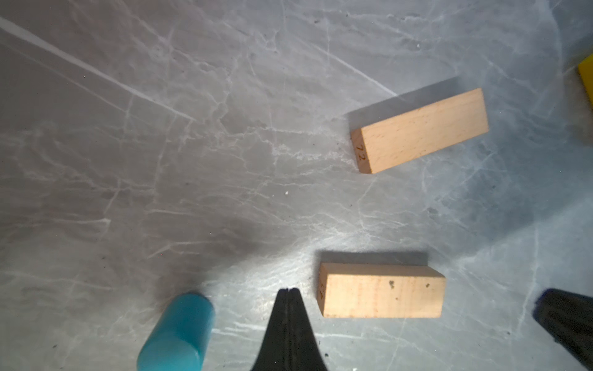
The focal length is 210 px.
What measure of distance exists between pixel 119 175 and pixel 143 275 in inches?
2.15

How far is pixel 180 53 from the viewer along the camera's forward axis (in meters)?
0.111

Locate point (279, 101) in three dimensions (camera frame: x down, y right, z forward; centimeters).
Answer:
(-4.3, -0.5, 11.9)

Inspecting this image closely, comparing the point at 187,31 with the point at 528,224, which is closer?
the point at 187,31

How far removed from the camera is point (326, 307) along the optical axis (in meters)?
0.119

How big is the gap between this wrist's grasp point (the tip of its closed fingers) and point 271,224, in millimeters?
42

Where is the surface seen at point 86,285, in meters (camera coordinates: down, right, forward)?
(0.054, -0.113, 0.116)

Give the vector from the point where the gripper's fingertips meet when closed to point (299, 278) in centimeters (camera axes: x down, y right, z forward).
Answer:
(0.5, 0.7, 3.6)

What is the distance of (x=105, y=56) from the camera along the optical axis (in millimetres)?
107

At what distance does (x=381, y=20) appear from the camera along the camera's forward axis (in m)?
0.122

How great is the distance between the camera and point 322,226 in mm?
129

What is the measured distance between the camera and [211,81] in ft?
0.375

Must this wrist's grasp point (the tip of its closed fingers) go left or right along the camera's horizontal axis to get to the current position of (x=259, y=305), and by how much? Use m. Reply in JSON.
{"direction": "left", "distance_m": 0.018}

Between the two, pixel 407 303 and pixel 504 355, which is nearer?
pixel 407 303

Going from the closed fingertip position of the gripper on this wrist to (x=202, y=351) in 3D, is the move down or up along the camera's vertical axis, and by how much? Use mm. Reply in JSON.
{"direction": "down", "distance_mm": 25}

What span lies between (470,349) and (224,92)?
23.4 centimetres

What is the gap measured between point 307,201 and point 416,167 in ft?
0.240

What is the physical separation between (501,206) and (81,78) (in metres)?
0.264

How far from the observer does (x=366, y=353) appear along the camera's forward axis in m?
0.141

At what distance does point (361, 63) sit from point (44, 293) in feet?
0.708

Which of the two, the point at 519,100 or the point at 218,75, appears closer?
the point at 218,75

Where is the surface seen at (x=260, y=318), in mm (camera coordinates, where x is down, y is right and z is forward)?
(80, -18, 130)

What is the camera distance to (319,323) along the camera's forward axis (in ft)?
0.444

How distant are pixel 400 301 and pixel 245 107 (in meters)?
0.140

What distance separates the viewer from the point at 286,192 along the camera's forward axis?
0.408 ft
